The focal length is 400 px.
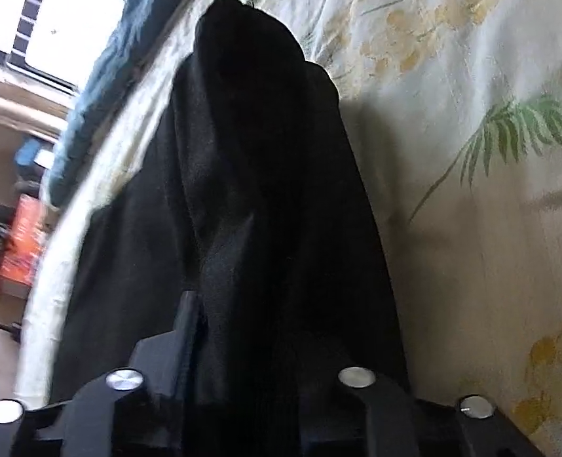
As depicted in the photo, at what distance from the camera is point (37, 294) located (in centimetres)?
122.3

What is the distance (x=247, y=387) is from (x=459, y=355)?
52mm

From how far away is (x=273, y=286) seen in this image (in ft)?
0.331

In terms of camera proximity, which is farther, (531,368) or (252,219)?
(252,219)

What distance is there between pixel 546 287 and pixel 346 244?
57mm

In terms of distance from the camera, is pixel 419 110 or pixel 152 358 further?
pixel 419 110

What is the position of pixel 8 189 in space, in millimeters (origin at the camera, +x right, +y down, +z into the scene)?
(-1825, -238, 2251)

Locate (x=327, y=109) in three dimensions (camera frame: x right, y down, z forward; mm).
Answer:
(16, -41, 135)

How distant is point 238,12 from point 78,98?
108.9 cm

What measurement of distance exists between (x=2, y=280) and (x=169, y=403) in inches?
91.33

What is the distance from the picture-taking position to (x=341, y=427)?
0.230 ft

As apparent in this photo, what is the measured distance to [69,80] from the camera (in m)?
2.025

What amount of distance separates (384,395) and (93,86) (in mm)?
1056

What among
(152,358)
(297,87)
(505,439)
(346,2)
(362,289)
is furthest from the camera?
(346,2)

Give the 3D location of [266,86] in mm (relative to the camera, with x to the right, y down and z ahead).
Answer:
(-4, -46, 126)

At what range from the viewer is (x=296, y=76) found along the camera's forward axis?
5.24 inches

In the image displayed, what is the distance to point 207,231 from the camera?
111 millimetres

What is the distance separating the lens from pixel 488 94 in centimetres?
10.3

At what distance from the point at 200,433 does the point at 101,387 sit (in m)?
0.025

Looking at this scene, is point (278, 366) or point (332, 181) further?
point (332, 181)

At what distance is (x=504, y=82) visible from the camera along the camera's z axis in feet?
0.322

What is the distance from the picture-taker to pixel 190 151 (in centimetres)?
12.0

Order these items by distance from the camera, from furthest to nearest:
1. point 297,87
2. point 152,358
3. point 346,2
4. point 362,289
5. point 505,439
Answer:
point 346,2 → point 297,87 → point 362,289 → point 152,358 → point 505,439
